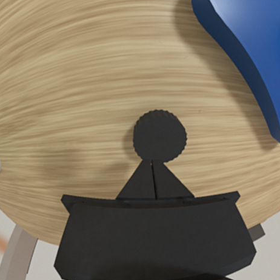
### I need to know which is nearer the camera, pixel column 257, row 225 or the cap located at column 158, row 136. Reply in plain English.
Of pixel column 257, row 225 and the cap located at column 158, row 136, the camera is closer to the cap located at column 158, row 136.

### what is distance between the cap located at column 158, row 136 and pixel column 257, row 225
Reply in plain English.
Between the cap located at column 158, row 136 and pixel column 257, row 225, the distance is 263.7 cm.

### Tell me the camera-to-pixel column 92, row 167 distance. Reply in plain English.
Along the camera's viewing axis, pixel column 92, row 167 is 17.5 cm out.

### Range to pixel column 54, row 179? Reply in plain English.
Seen from the camera, pixel column 54, row 179 lies at a depth of 19.0 cm.

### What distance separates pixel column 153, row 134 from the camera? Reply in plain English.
The distance from the camera to pixel column 153, row 134 is 12.8 cm.

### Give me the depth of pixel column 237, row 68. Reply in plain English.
The camera sees pixel column 237, row 68 at a depth of 11.0 cm.

